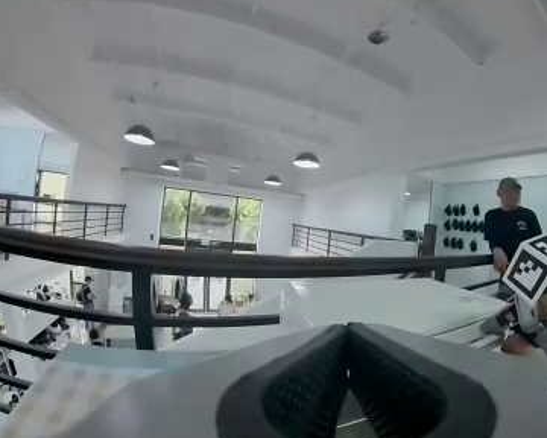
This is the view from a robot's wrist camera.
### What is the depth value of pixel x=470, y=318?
28.1 cm

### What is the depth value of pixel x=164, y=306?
688.0 cm

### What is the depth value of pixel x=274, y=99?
432.9 cm

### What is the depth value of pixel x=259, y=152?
671.3 cm

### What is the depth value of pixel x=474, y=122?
197.7 cm

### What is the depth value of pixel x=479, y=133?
192.1 cm

